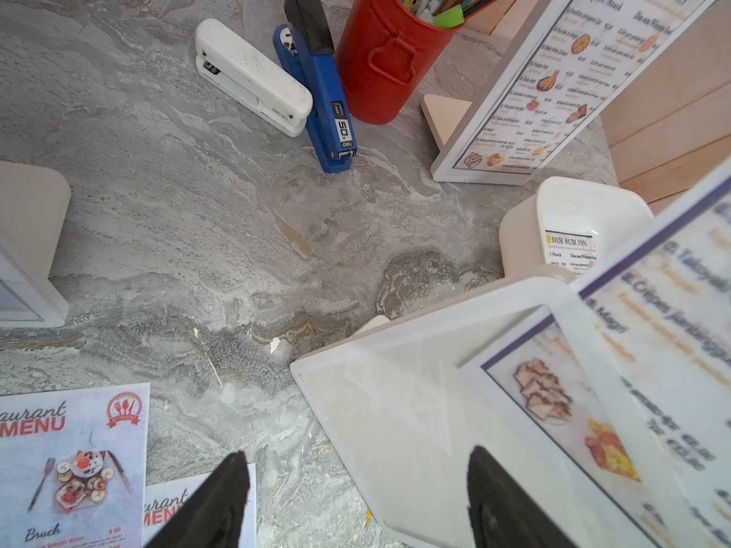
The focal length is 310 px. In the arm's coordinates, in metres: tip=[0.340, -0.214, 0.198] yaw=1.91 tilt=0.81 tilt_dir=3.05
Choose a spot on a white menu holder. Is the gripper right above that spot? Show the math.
White menu holder: at (0, 200)
Where the gripper would land: (269, 403)
Offset right in the picture ≈ -0.185 m
Offset up in the picture ≈ 0.129 m
Picture right, in the arm's axes = (cos(yaw), sin(yaw)) = (cos(1.91), sin(1.91)) = (-0.333, 0.943)
Picture up, in the arm's axes = (-sin(yaw), cos(yaw)) = (-0.943, -0.333)
Move = offset right × picture right + offset up × picture up = -0.185 × (-0.333, 0.943) + 0.129 × (-0.943, -0.333) = (-0.060, -0.217) m
New position = tip + move = (0.340, -0.214) + (-0.060, -0.217) = (0.280, -0.431) m
Length of the move = √((-0.060)² + (-0.217)²) = 0.225 m
Lined up (within 0.02 m)? 0.225 ≥ 0.02, so no
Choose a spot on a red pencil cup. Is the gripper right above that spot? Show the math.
Red pencil cup: at (391, 47)
Where the gripper would land: (269, 403)
Offset right in the picture ≈ 0.069 m
Offset up in the picture ≈ 0.271 m
Picture right, in the arm's axes = (cos(yaw), sin(yaw)) = (cos(1.91), sin(1.91)) = (-0.333, 0.943)
Picture up, in the arm's axes = (-sin(yaw), cos(yaw)) = (-0.943, -0.333)
Move = offset right × picture right + offset up × picture up = 0.069 × (-0.333, 0.943) + 0.271 × (-0.943, -0.333) = (-0.279, -0.025) m
New position = tip + move = (0.340, -0.214) + (-0.279, -0.025) = (0.061, -0.239) m
Length of the move = √((-0.279)² + (-0.025)²) = 0.280 m
Lined up (within 0.02 m)? 0.280 ≥ 0.02, so no
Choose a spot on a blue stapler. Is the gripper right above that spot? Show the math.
Blue stapler: at (304, 45)
Where the gripper would land: (269, 403)
Offset right in the picture ≈ 0.004 m
Offset up in the picture ≈ 0.289 m
Picture right, in the arm's axes = (cos(yaw), sin(yaw)) = (cos(1.91), sin(1.91)) = (-0.333, 0.943)
Picture up, in the arm's axes = (-sin(yaw), cos(yaw)) = (-0.943, -0.333)
Move = offset right × picture right + offset up × picture up = 0.004 × (-0.333, 0.943) + 0.289 × (-0.943, -0.333) = (-0.274, -0.092) m
New position = tip + move = (0.340, -0.214) + (-0.274, -0.092) = (0.066, -0.306) m
Length of the move = √((-0.274)² + (-0.092)²) = 0.289 m
Lined up (within 0.02 m)? 0.289 ≥ 0.02, so no
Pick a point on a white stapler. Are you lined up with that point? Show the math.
White stapler: at (230, 62)
Where the gripper would land: (269, 403)
Offset right in the picture ≈ -0.054 m
Offset up in the picture ≈ 0.256 m
Picture right, in the arm's axes = (cos(yaw), sin(yaw)) = (cos(1.91), sin(1.91)) = (-0.333, 0.943)
Picture up, in the arm's axes = (-sin(yaw), cos(yaw)) = (-0.943, -0.333)
Move = offset right × picture right + offset up × picture up = -0.054 × (-0.333, 0.943) + 0.256 × (-0.943, -0.333) = (-0.223, -0.136) m
New position = tip + move = (0.340, -0.214) + (-0.223, -0.136) = (0.117, -0.350) m
Length of the move = √((-0.223)² + (-0.136)²) = 0.261 m
Lined up (within 0.02 m)? 0.261 ≥ 0.02, so no
